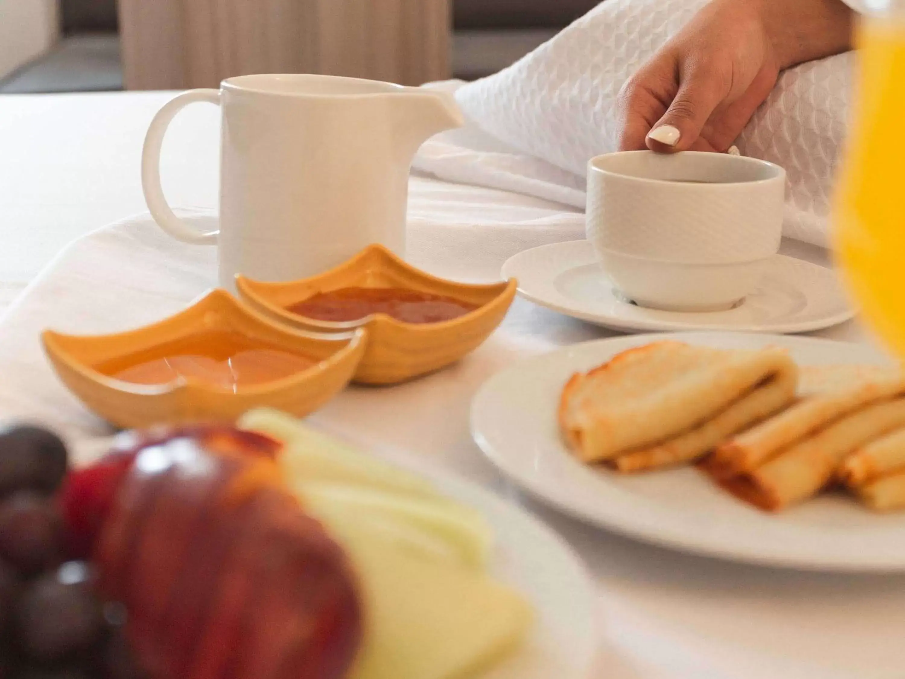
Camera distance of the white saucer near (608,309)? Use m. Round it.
It's roughly 0.65 metres from the lens.
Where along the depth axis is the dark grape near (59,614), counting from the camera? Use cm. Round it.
Estimated at 35 centimetres.
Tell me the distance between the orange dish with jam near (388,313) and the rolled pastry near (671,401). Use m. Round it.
About 0.14 metres apart.
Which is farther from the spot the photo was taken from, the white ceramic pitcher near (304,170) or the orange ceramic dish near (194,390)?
Looks like the white ceramic pitcher.
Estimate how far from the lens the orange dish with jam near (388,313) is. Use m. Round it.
0.59 metres from the camera.
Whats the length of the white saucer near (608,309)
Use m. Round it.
around 0.16 metres
